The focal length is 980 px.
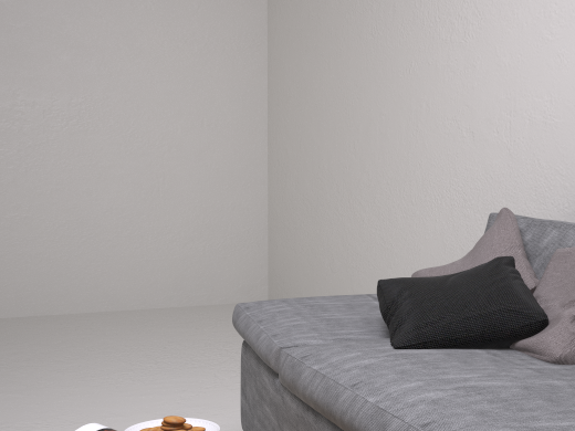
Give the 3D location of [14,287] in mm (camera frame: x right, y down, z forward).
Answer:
(-1594, 424, 5967)

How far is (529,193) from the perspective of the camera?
3521 millimetres

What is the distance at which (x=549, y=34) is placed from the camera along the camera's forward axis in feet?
11.1

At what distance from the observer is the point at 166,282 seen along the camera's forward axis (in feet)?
20.5

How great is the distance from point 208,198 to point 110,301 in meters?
0.87

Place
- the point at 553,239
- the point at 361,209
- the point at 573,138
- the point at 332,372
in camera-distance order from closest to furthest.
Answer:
the point at 332,372 → the point at 553,239 → the point at 573,138 → the point at 361,209

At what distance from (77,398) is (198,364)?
0.73 m

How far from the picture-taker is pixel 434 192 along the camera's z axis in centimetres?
423

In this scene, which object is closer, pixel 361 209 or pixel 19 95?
pixel 361 209

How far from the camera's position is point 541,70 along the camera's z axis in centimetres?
342

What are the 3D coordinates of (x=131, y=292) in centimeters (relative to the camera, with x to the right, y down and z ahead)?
(-96, 47, 619)

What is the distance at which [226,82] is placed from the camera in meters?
6.31

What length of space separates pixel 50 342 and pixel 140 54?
6.29ft

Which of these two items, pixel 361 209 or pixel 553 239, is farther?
pixel 361 209

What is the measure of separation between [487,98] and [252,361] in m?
1.55

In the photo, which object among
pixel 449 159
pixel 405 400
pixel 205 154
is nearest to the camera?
pixel 405 400

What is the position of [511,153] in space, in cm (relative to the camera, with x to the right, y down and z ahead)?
(84, -24, 363)

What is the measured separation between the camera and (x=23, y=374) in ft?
14.5

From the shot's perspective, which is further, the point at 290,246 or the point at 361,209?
the point at 290,246

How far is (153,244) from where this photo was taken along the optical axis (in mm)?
6215

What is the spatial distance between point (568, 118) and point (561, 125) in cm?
5

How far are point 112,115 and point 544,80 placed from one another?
3331 millimetres

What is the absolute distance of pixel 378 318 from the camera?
9.41 feet
